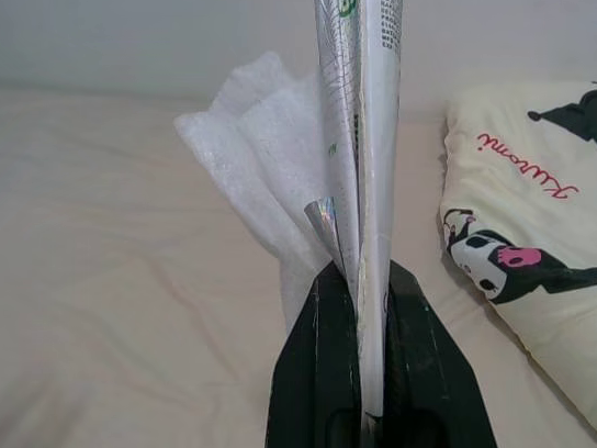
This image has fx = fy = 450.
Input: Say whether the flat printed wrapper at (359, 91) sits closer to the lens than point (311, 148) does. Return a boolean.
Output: True
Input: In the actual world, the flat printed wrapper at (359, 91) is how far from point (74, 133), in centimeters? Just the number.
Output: 89.0
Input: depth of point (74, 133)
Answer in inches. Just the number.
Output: 33.4
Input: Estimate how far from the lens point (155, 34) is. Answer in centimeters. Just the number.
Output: 86.1
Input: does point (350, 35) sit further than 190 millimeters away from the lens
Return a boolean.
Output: False
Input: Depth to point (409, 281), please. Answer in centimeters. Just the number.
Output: 8.2
